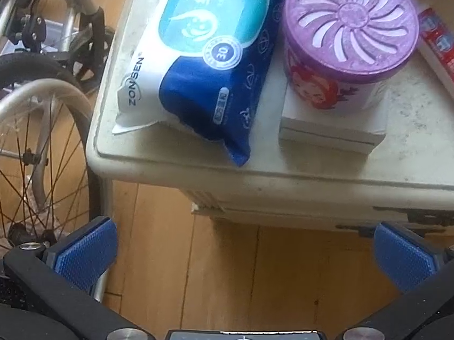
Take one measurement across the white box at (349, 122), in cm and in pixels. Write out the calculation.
Actual size: about 5.6 cm
Opposite edges: (281, 114), (386, 127)
Size in pixels = sqrt((386 - 281)^2 + (127 - 114)^2) = 106 px
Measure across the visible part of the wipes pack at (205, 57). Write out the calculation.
Actual size: about 7.4 cm
Opposite edges: (139, 42), (266, 71)
Size in pixels = sqrt((266 - 139)^2 + (71 - 42)^2) = 130 px
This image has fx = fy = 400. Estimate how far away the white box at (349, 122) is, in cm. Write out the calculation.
Distance = focal length * actual size / size in pixels = 400 * 5.6 / 106 = 21.1 cm
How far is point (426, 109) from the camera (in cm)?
24.3
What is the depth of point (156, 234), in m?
0.808
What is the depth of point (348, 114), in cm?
20.4
